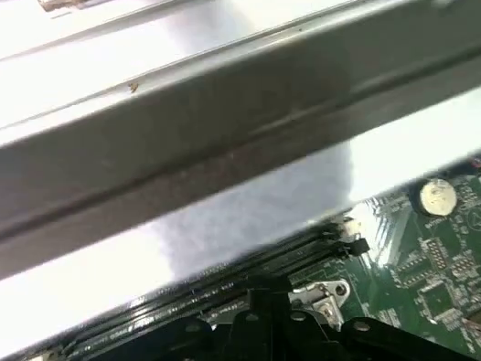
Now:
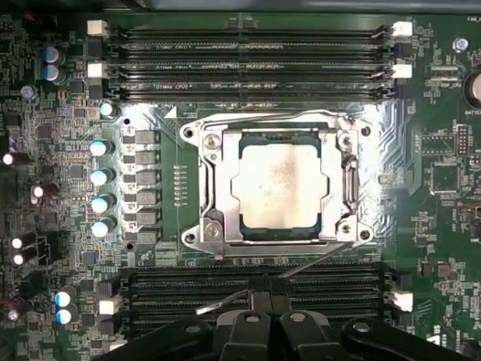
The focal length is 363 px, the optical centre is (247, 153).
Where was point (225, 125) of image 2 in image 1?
hidden
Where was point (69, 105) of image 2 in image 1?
out of view
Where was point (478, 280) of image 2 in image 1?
out of view
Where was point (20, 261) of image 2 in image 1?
out of view
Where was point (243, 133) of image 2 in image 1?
hidden
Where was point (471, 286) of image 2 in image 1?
out of view
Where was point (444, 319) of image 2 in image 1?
out of view
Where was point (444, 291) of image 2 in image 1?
out of view
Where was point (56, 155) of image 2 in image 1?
out of view
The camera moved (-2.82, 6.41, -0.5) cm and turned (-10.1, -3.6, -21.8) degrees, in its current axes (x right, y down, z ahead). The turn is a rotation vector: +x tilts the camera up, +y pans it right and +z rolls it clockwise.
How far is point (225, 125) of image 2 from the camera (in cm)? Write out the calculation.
In image 1: hidden, so can't triangulate
Depth ≈ 19.1 cm
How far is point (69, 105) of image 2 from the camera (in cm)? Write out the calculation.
In image 1: out of view, so can't triangulate
Depth ≈ 19.0 cm
